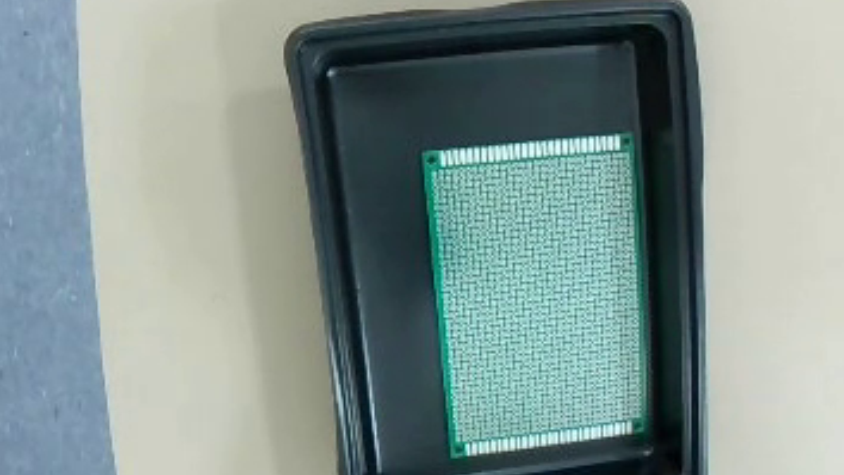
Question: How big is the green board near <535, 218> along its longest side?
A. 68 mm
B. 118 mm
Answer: B

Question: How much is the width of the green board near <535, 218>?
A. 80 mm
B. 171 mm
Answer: A

